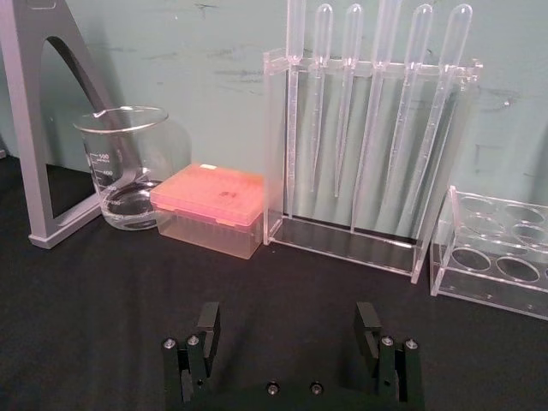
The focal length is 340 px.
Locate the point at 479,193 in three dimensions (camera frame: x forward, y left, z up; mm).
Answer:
(317, -196, 12)

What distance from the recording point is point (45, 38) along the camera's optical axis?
12.02 inches

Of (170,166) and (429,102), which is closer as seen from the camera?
(429,102)

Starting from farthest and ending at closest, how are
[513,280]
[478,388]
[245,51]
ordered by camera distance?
[245,51] → [513,280] → [478,388]

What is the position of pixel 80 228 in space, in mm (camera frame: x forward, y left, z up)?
(377, 216, -25)

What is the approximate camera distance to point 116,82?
411 millimetres

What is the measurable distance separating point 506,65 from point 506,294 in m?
0.18

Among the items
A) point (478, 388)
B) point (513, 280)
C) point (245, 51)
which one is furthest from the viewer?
point (245, 51)

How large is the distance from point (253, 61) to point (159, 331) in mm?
263

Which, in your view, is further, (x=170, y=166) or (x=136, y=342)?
(x=170, y=166)

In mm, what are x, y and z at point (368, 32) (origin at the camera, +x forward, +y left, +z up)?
(284, -82, 147)

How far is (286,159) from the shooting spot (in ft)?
1.18

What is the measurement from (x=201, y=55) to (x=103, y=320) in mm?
272

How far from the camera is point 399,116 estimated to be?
299mm

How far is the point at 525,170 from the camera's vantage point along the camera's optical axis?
0.29m

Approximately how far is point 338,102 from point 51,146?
17.63 inches

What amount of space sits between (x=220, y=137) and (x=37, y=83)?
182 mm

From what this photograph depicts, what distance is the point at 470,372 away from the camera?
0.23 meters

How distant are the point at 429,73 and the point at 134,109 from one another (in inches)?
11.98

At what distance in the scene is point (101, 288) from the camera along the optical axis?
0.30 meters

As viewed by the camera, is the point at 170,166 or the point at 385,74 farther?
the point at 170,166

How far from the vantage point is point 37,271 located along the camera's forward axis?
1.037 ft

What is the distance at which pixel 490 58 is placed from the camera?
0.865 feet
